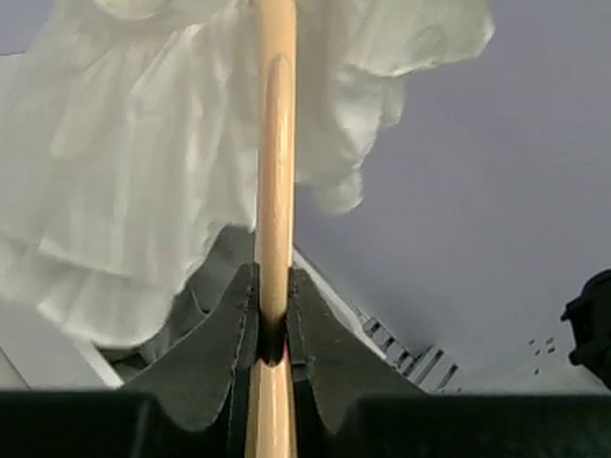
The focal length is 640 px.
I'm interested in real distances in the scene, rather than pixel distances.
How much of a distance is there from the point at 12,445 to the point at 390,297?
1.004 metres

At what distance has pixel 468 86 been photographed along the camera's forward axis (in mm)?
848

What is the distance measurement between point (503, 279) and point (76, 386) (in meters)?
0.598

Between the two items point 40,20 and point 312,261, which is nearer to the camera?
point 40,20

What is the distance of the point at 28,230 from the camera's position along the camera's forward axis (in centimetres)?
50.6

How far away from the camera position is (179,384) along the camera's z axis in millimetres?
82

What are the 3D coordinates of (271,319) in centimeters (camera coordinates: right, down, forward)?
(-0.6, 1.7, 12.3)

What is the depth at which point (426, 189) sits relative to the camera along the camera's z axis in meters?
0.928

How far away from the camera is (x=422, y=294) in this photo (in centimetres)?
98.9

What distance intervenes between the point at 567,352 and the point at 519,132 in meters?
0.372

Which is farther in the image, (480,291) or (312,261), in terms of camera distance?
(312,261)

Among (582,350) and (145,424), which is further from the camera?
(582,350)

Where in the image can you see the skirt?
(178, 115)

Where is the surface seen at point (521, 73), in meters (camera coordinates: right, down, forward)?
(0.273, -0.198, 0.808)

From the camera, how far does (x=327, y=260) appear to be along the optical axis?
1062 millimetres

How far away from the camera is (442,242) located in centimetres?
94.3

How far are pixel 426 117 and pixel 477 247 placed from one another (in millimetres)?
197

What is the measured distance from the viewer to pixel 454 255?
0.940 metres
